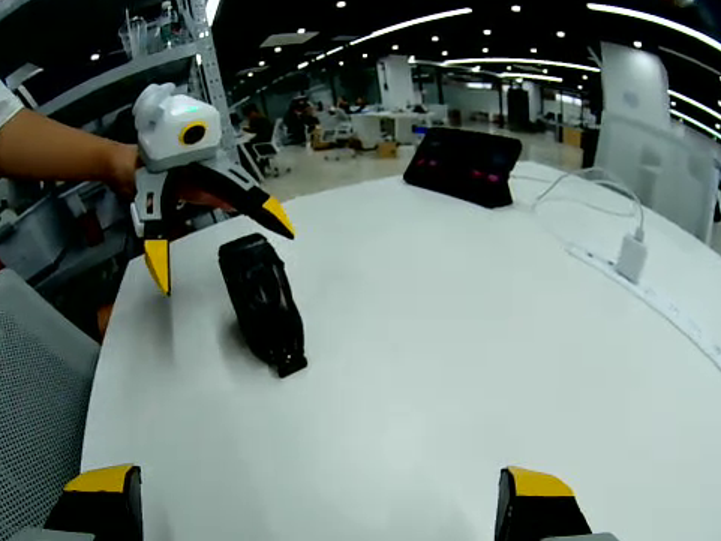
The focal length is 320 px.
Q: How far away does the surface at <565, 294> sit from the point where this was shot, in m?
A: approximately 0.274m
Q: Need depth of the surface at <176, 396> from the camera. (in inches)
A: approximately 8.1in
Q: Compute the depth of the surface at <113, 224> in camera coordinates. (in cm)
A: approximately 99.5cm
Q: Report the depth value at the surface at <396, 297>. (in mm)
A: approximately 295mm
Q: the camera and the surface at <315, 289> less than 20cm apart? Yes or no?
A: no
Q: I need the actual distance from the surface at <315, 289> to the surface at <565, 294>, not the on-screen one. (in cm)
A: approximately 26.1cm
